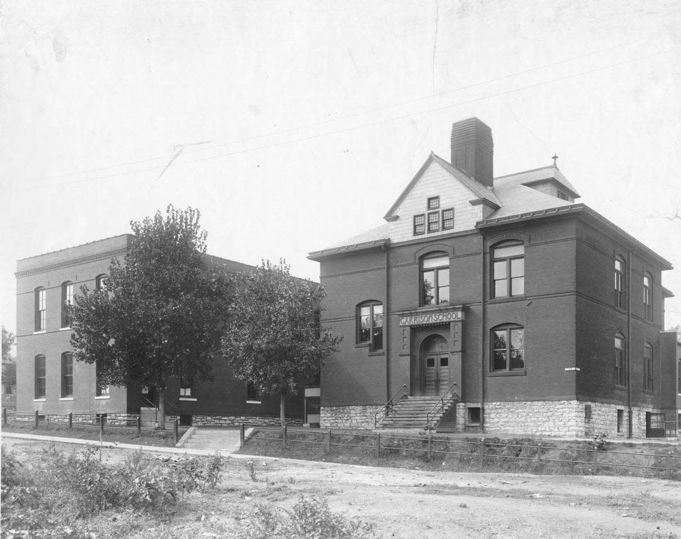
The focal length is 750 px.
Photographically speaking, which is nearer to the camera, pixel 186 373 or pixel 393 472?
pixel 393 472

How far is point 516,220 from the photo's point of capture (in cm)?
3092

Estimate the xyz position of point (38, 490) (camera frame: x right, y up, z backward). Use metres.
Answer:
(-5.90, -4.31, -14.62)

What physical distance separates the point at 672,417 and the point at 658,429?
4473 millimetres

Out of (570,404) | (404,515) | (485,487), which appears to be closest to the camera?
(404,515)

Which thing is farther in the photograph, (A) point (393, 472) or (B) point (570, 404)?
(B) point (570, 404)

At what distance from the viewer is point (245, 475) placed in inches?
784

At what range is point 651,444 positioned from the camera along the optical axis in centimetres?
2547

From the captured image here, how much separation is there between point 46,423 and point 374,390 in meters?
15.5

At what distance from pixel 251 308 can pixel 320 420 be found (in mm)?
8860

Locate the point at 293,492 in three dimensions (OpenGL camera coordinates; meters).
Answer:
(-1.03, -4.82, -16.14)

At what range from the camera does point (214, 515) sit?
45.0ft

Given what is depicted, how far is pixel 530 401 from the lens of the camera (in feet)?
99.0

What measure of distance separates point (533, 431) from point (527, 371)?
2.42m

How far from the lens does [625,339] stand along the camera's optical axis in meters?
34.4

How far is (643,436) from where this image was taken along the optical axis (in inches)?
1378

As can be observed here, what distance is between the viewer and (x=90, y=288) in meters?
37.9

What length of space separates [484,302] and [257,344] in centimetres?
983

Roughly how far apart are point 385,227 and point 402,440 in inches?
537

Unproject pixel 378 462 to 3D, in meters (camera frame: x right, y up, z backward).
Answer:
(1.29, -6.59, -25.48)

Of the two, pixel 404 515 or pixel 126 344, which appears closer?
pixel 404 515

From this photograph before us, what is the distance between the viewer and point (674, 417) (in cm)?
3791

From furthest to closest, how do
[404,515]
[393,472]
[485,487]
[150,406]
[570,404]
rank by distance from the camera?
[150,406] > [570,404] > [393,472] > [485,487] > [404,515]
